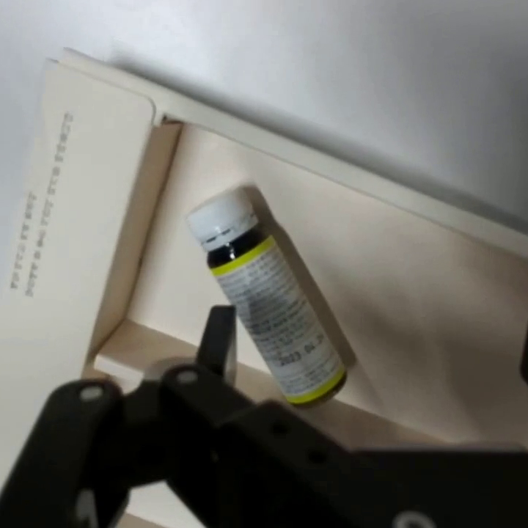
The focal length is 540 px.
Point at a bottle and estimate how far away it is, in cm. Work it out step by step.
Position in the image: (280, 315)
Edge pixels: (210, 199), (327, 397)
Apparent span = sqrt((327 - 210)**2 + (397 - 199)**2) = 230 px
True span ~ 7.7 cm
Distance from the camera = focal length * true span / apparent span = 540 * 7.7 / 230 = 18.1 cm
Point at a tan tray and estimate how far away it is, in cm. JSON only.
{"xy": [60, 242], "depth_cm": 17.1}
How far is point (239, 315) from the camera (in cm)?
18.1
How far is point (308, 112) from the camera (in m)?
0.180
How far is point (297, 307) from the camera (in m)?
0.179
